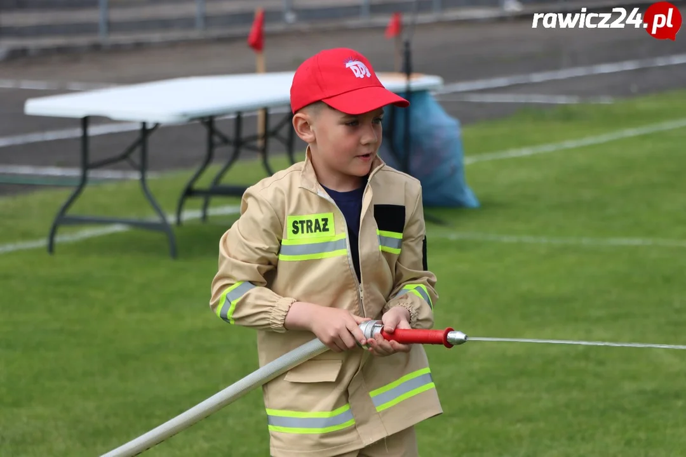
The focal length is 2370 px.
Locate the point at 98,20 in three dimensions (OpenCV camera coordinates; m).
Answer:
(-5.15, -4.37, 49.75)

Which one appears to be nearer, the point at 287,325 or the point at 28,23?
the point at 287,325

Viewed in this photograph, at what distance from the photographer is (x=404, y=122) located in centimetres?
1922

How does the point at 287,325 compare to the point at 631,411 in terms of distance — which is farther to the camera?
the point at 631,411

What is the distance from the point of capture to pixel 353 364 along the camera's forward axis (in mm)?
6484

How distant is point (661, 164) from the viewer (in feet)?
74.1

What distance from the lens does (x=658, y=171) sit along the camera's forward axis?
71.8 ft

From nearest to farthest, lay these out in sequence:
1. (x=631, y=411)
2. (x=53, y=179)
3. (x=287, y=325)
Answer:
(x=287, y=325) < (x=631, y=411) < (x=53, y=179)

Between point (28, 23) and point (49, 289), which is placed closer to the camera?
point (49, 289)

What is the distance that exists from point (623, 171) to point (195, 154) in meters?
6.21

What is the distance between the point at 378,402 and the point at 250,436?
340 centimetres

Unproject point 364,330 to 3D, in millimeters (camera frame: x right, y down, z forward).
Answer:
(56, 262, 6086)

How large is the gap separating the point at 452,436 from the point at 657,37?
3565 centimetres

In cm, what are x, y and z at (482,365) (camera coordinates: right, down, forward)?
(68, 67, 1151)

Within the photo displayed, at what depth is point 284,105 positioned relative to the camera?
16872 mm

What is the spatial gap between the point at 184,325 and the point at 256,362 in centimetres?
140

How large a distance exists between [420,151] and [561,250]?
342 cm

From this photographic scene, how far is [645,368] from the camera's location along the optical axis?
11.3m

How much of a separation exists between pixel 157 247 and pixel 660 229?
12.2 feet

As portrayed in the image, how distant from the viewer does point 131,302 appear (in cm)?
1388

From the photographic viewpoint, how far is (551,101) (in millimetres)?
34138

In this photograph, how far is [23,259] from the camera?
16008 mm

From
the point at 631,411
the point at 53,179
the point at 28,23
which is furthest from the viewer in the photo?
the point at 28,23
